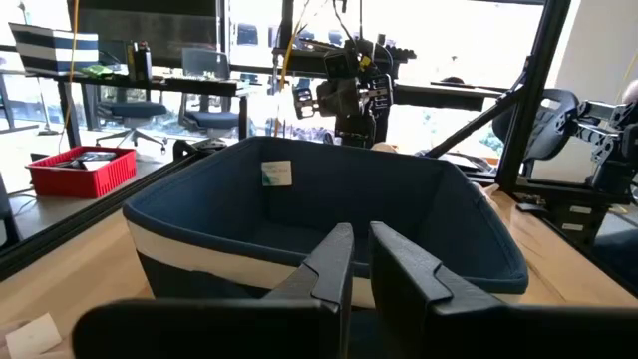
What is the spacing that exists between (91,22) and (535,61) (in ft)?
11.72

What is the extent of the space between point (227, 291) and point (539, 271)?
0.40 m

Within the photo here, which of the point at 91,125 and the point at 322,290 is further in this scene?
the point at 91,125

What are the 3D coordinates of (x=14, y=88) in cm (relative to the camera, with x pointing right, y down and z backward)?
(-274.1, -84.0, -285.0)

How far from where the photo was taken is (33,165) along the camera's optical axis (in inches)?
84.63

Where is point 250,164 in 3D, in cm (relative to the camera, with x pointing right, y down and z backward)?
(-9.6, -2.5, -43.6)

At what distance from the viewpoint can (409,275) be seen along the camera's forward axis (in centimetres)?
6.8

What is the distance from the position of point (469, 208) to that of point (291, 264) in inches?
8.93

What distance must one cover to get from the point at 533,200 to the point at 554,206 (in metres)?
0.06

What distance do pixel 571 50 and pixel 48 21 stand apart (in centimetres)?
354.9

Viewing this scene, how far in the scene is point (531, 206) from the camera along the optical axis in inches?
24.56

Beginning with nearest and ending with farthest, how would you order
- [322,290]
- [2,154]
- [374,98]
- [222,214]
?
[322,290], [222,214], [374,98], [2,154]

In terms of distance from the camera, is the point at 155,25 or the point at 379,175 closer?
the point at 379,175

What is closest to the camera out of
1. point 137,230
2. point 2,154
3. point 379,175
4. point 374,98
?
point 137,230

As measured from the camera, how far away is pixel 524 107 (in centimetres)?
69.3

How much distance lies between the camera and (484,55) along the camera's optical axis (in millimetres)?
2163

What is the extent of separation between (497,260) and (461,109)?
48.56 inches

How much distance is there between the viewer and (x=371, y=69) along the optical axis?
1.816 feet

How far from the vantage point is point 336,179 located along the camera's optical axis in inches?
18.32

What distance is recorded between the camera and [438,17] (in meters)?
2.11

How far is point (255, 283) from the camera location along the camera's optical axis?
7.69 inches

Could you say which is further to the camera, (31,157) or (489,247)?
(31,157)

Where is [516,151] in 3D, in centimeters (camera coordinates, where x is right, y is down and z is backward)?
(44.1, -7.1, -72.4)
